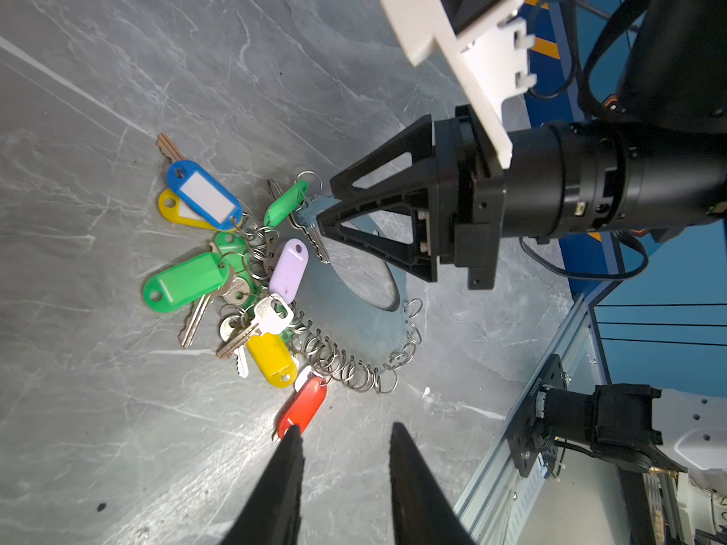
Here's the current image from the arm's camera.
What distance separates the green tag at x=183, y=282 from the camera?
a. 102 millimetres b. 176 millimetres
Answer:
b.
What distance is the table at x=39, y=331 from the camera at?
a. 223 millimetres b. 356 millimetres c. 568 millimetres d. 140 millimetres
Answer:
d.
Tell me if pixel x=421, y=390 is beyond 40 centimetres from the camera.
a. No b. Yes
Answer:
a.
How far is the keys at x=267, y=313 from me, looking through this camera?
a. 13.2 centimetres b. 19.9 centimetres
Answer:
b.
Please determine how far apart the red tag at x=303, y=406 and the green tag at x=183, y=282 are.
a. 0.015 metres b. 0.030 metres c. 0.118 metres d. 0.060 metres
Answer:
c.
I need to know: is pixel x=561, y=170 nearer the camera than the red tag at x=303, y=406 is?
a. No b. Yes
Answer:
b.
